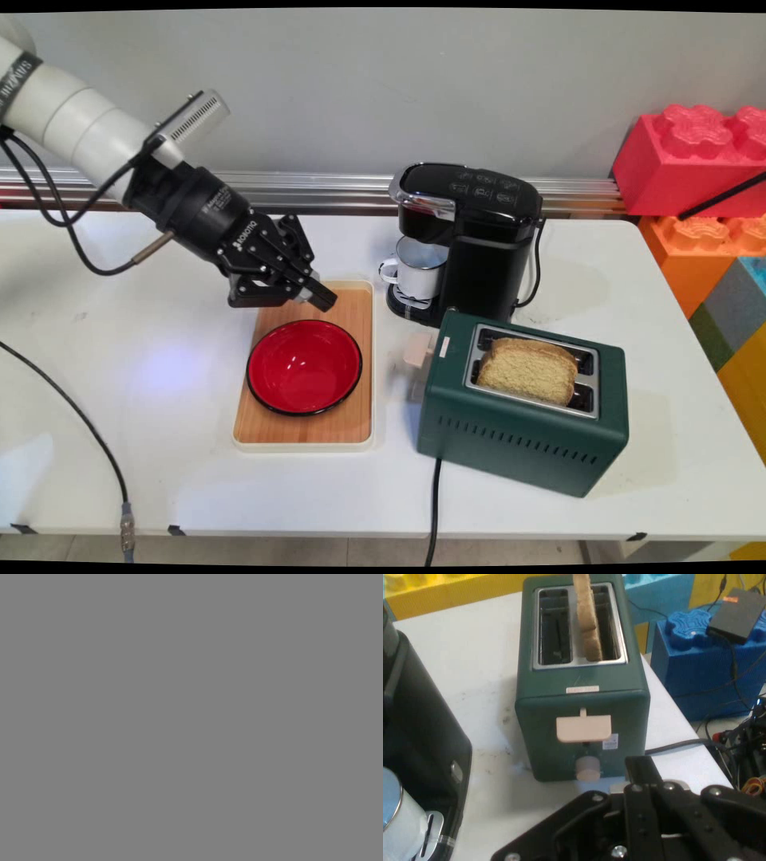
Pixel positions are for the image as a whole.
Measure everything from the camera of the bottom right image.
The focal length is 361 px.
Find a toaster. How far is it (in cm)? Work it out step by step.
Location: (583, 682)
Endpoints: (517, 679), (645, 675)
Size in the image = √((645 − 517)² + (679 − 675)²) = 128 px
Physical size ≈ 12.1 cm
Depth = focal length × physical size ÷ size in the image = 361 × 12.1 ÷ 128 = 34.1 cm
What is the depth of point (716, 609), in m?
1.260
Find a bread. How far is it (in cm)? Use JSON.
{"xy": [588, 616], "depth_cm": 33.3}
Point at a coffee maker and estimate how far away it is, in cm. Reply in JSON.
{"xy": [419, 742], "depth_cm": 34.6}
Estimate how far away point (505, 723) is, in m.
0.508
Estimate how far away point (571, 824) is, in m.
0.120
